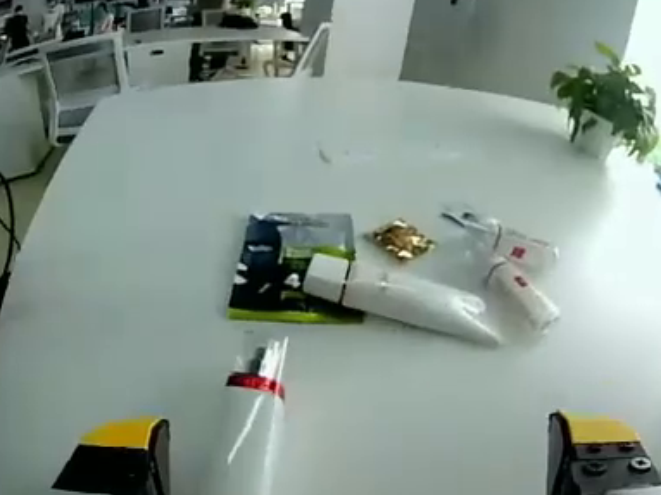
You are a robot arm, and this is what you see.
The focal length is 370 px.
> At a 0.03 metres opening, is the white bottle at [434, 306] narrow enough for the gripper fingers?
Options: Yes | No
No
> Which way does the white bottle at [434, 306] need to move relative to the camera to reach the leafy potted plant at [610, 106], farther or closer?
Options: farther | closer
farther
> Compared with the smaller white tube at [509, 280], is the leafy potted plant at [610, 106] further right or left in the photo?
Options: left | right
right
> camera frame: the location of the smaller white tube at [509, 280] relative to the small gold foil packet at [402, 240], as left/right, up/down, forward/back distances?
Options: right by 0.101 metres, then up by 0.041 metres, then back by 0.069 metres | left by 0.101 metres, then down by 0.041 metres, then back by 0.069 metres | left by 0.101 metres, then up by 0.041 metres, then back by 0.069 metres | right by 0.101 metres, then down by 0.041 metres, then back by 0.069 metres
right by 0.101 metres, then down by 0.041 metres, then back by 0.069 metres
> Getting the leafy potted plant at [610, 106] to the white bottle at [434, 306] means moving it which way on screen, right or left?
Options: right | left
left
